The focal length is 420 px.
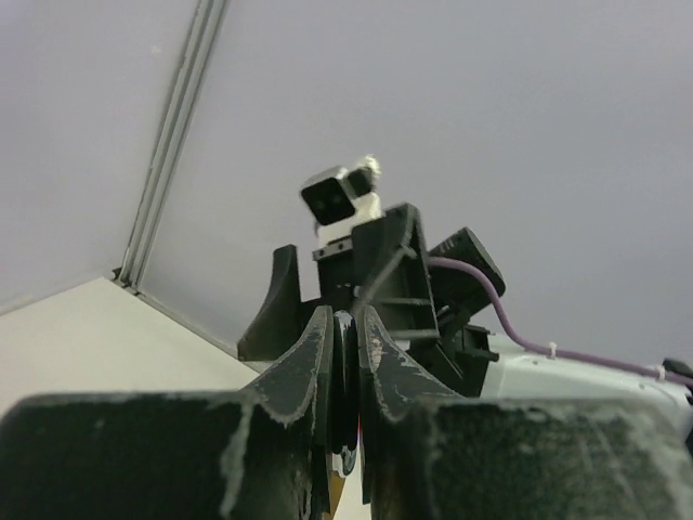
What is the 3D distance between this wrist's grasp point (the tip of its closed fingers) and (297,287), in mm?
204

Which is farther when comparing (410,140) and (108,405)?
(410,140)

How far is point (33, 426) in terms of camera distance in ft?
0.109

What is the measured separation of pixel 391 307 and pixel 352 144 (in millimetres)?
492

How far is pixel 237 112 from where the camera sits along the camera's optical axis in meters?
0.745

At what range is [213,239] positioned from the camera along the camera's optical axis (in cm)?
82.6

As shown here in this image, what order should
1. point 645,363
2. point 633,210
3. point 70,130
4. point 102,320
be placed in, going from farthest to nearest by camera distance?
point 102,320
point 645,363
point 633,210
point 70,130

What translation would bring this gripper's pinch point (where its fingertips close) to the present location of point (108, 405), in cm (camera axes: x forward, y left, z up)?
(-11.5, 1.8, 0.7)

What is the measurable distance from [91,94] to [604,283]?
2.696ft

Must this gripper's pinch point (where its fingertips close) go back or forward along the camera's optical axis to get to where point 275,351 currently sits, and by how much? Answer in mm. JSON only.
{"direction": "forward", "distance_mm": 155}

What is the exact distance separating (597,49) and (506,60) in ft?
0.398

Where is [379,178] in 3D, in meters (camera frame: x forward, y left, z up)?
(0.713, -0.044, 0.136)

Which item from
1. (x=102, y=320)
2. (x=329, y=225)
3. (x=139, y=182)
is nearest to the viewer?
(x=329, y=225)

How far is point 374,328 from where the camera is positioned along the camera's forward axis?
0.382 ft

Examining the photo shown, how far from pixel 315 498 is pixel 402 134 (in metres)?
0.660

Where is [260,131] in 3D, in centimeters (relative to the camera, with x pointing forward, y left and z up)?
(74.4, 16.4, 22.5)

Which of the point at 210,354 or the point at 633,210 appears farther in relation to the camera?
the point at 210,354

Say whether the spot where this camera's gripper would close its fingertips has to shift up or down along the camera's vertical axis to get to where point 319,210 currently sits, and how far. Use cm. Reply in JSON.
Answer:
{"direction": "up", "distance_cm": 6.2}

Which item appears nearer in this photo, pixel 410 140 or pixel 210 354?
pixel 410 140

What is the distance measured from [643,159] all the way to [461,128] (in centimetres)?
26.5

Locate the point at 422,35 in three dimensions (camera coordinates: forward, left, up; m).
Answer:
(0.639, -0.106, 0.341)

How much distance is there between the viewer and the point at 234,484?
0.033 m

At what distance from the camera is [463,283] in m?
0.366

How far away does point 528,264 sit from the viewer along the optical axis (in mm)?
689

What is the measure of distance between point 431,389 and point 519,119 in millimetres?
650

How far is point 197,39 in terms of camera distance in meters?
0.712

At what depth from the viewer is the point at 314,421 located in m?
0.072
